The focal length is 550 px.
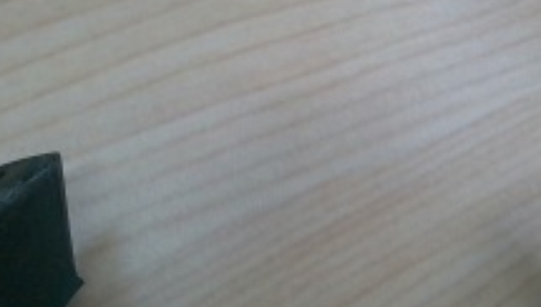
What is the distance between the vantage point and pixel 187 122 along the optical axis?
116 millimetres

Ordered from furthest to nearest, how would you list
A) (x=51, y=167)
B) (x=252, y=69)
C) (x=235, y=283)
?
(x=252, y=69) > (x=235, y=283) > (x=51, y=167)

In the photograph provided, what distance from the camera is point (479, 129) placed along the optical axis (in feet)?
0.383

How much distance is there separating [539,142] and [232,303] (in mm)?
73

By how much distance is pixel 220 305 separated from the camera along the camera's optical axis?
0.100 m

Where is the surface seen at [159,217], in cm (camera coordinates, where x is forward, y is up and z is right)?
(10.7, -1.3, -2.2)

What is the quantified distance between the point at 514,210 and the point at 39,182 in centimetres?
8.8

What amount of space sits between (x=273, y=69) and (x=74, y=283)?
2.38 inches

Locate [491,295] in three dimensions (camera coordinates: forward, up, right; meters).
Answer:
(0.102, -0.027, 0.042)

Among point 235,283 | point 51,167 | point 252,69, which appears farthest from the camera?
point 252,69

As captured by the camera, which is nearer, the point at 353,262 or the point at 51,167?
the point at 51,167

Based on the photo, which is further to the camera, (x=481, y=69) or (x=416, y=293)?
(x=481, y=69)

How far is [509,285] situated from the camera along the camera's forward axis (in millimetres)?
103

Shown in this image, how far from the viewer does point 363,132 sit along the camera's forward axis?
11.6cm

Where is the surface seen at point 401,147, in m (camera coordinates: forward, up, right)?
(0.115, 0.001, 0.028)

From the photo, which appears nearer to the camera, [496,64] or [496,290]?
[496,290]

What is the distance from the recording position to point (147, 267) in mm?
103

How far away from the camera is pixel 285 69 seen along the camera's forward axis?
0.402ft

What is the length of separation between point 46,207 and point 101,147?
35 mm

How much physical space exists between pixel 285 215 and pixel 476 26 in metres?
0.066

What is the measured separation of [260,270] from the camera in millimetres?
103

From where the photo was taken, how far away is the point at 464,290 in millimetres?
102
